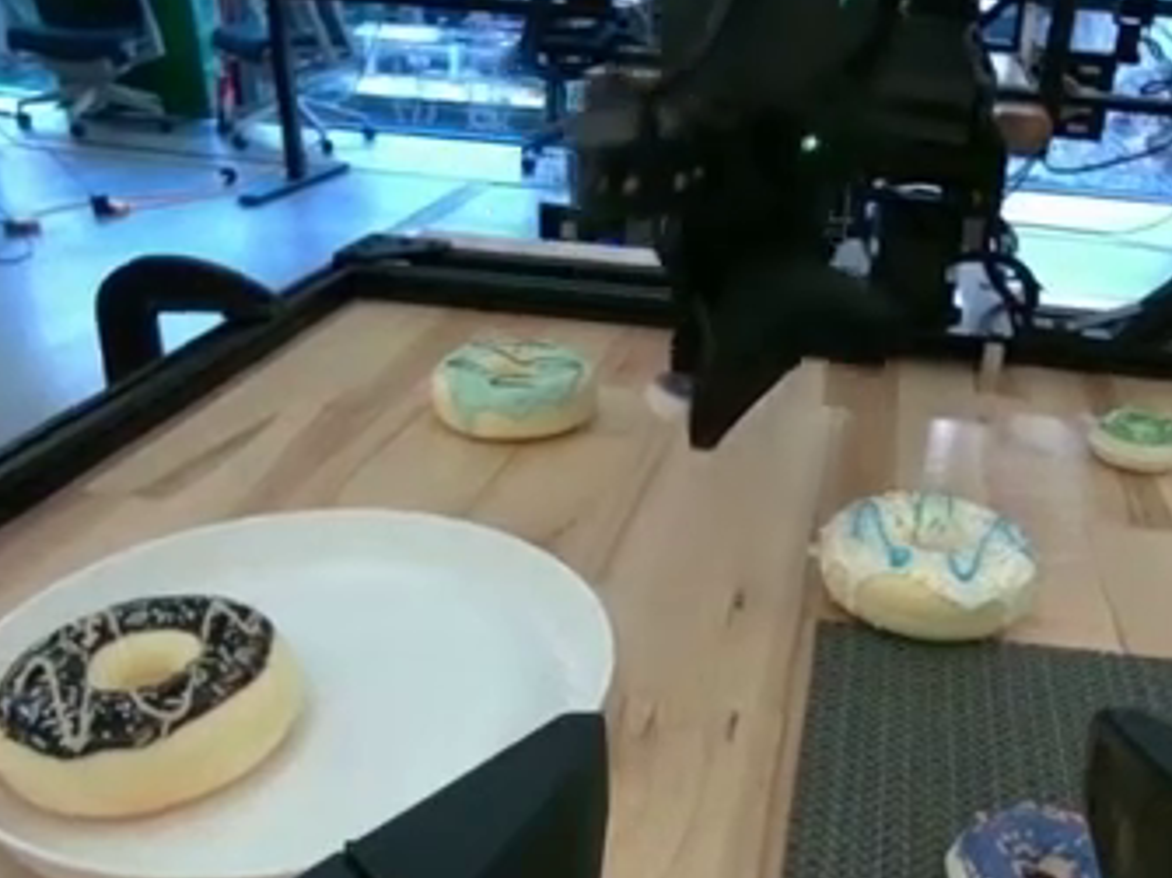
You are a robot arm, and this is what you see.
With the gripper opened to 1 inch, will the white-iced donut at (x=921, y=554) fit between the fingers? Write 1 for yes and 0 for no.
Answer:
0
What is the distance between the camera and the plain white plate at (x=446, y=627)?
Answer:
~15.3 inches.
What's the range from the camera to the chocolate-iced donut at (x=152, y=697)?
Answer:
~12.2 inches.
Work out how far the plain white plate at (x=446, y=627) is from the chocolate-iced donut at (x=152, y=697).
Answer:
~4.0 inches.
